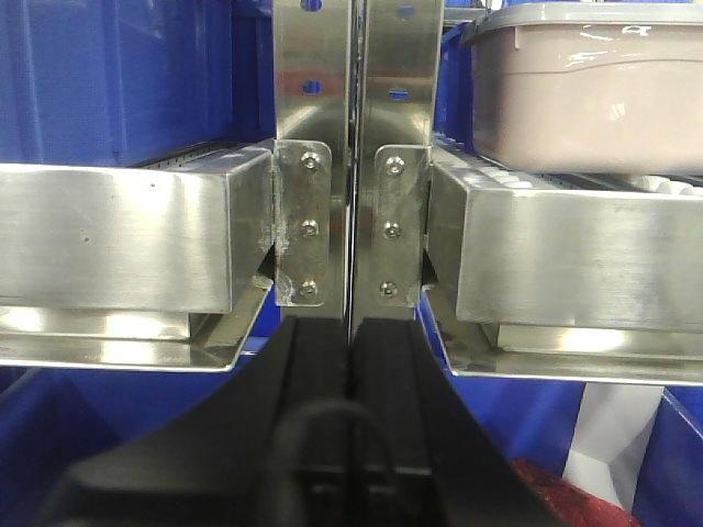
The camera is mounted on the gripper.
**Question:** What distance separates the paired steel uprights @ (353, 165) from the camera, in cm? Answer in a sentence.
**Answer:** The paired steel uprights @ (353, 165) lies at roughly 37.3 centimeters from the camera.

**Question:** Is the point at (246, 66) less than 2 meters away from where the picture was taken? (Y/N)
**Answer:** Y.

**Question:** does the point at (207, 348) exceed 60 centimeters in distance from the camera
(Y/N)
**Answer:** N.

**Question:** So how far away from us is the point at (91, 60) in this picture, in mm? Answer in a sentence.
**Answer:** The estimated depth of the point at (91, 60) from the camera is 346 millimeters.

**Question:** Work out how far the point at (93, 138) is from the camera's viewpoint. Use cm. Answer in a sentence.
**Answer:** The point at (93, 138) has a depth from the camera of 36.1 centimeters.

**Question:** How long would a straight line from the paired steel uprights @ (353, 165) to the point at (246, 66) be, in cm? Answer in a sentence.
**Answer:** The 3D distance between the paired steel uprights @ (353, 165) and the point at (246, 66) comes to 37.0 centimeters.

